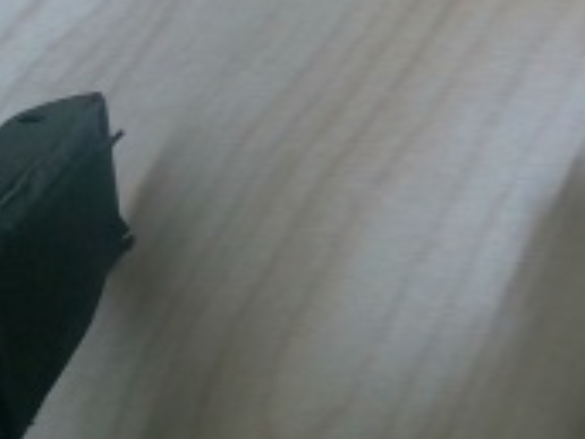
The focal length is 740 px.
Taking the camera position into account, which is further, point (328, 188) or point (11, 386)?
point (328, 188)

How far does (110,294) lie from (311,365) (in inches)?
1.17

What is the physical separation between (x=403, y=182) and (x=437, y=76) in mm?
17

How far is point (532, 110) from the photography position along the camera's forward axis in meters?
0.109

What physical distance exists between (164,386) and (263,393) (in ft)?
0.044

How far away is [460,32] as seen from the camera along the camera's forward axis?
0.110 meters

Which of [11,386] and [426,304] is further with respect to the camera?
[426,304]

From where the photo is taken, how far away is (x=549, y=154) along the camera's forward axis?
108mm

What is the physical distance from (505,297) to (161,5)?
6.7 centimetres

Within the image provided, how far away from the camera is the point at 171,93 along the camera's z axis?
10.9 cm

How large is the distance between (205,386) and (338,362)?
0.018 m

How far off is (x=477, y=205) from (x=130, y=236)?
50mm

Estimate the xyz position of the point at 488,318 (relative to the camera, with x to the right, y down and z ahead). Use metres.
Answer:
(0.028, 0.014, 0.105)

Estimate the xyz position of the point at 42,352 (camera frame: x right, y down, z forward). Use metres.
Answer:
(-0.025, 0.013, 0.077)

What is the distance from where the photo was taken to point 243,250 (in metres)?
0.106

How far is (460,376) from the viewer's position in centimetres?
10.4

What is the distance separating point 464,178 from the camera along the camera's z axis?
10.7 centimetres

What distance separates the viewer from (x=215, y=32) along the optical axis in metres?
0.110

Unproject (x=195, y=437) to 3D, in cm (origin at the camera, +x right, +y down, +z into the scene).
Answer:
(-1.3, 2.9, 10.3)

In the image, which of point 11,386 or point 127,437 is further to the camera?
point 127,437

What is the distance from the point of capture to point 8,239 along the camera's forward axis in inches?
2.74
